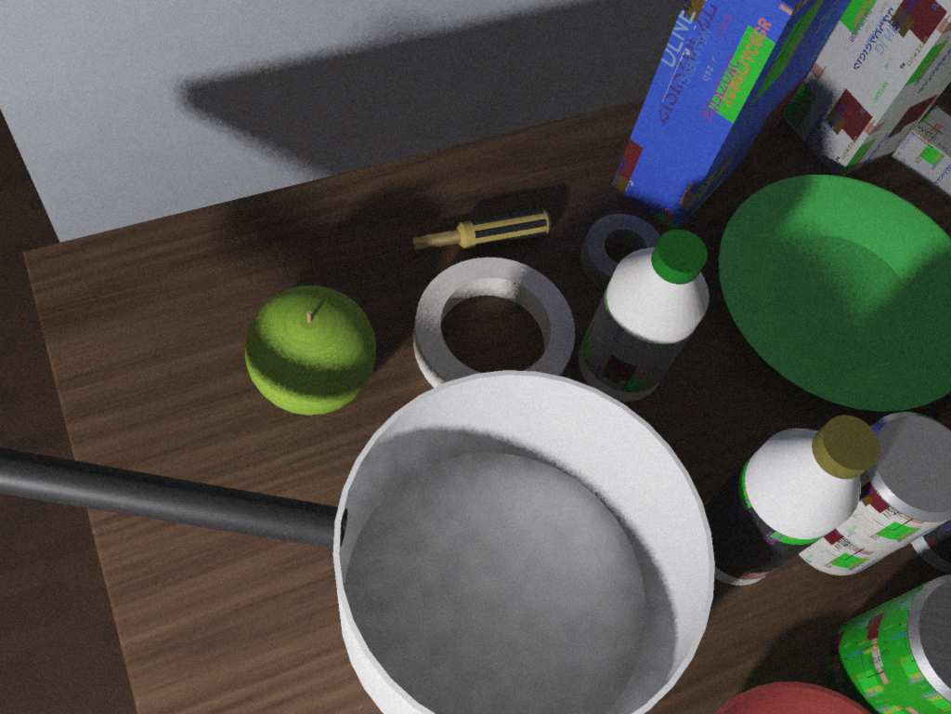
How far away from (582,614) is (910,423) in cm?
22.4

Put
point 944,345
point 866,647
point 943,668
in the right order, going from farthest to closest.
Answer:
point 944,345 → point 866,647 → point 943,668

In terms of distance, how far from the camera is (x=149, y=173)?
109.6 cm

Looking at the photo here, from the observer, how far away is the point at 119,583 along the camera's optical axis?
1.947ft

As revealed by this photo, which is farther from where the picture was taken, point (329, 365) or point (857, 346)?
point (857, 346)

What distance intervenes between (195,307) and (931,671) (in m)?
0.50

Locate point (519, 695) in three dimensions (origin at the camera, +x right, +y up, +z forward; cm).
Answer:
(2.6, -20.0, 58.8)

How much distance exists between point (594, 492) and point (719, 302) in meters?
0.19

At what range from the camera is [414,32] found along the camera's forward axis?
1.06 meters

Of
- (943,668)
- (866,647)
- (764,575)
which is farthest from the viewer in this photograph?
(764,575)

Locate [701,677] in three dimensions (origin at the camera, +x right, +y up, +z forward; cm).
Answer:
(13.9, -19.6, 61.0)

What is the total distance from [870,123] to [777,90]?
92 millimetres

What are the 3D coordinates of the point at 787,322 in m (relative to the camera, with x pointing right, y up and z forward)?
(0.230, 0.026, 0.732)

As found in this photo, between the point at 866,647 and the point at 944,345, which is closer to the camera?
the point at 866,647

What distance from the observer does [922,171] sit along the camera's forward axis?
81.1cm

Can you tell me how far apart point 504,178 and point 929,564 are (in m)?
0.41

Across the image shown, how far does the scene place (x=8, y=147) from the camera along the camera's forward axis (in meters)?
1.55

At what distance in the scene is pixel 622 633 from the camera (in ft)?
2.01

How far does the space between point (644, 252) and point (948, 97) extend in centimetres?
43.2

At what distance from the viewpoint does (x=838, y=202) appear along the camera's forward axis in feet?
2.54

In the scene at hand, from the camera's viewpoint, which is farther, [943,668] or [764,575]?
[764,575]

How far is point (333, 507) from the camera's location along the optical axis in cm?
51.7

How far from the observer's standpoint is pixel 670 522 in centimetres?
57.4
